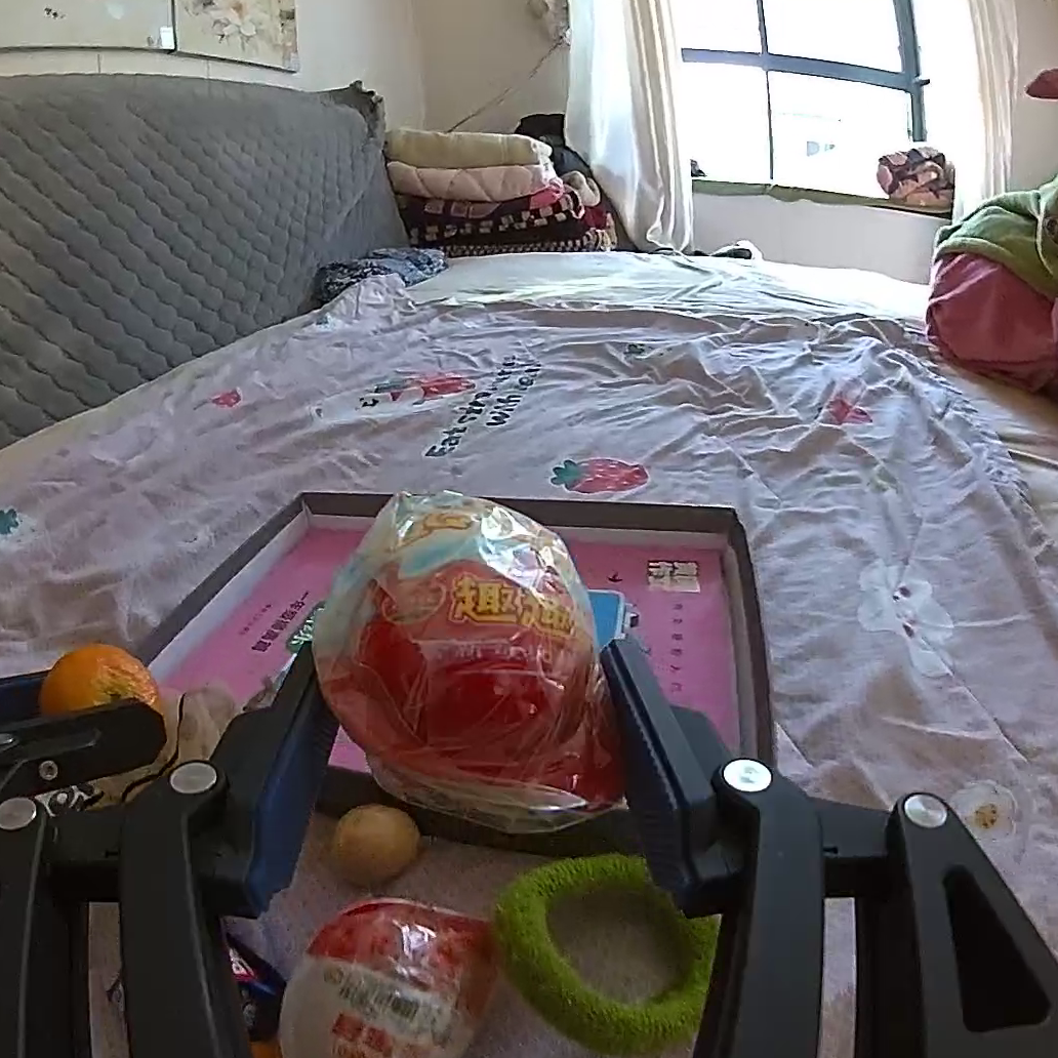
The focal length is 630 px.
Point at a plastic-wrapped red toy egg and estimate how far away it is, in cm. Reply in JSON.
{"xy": [470, 658], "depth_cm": 9.0}
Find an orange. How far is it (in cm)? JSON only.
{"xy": [100, 679], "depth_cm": 15.0}
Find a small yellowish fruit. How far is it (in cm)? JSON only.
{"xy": [377, 843], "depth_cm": 19.6}
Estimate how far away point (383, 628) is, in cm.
9.6
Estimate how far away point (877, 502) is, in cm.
40.4
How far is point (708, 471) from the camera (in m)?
0.48
